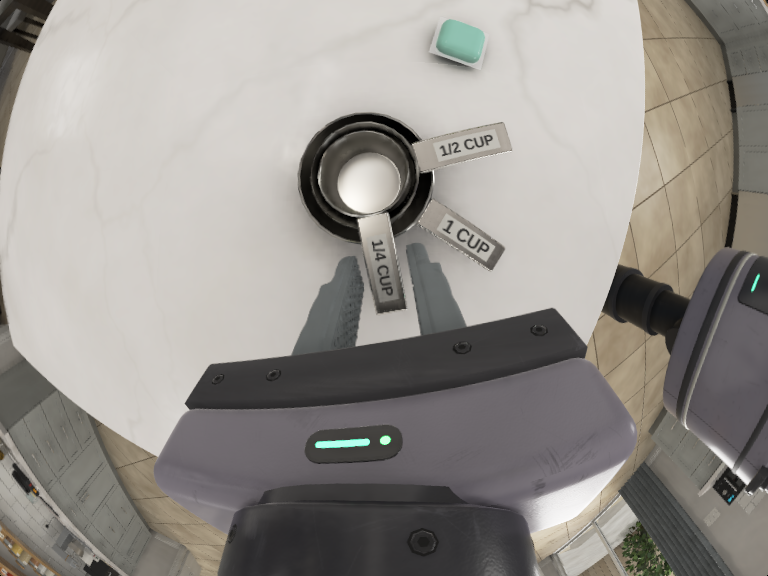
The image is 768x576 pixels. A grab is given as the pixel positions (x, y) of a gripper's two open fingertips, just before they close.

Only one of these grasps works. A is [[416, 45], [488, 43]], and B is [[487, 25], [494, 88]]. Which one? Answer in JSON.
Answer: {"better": "A", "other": "slips"}

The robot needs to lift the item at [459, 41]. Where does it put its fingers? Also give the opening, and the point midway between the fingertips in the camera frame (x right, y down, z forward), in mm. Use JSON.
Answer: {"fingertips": [[420, 37], [490, 59]], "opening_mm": 61, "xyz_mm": [60, -199, 175]}

